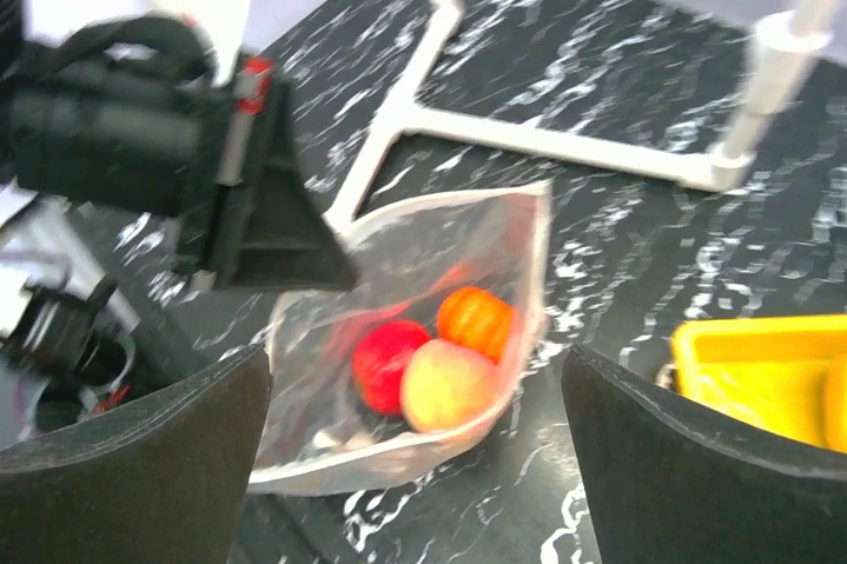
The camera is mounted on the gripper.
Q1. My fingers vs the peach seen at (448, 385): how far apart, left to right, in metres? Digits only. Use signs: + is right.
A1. 0.028

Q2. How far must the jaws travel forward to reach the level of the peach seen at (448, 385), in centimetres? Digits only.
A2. 9.3

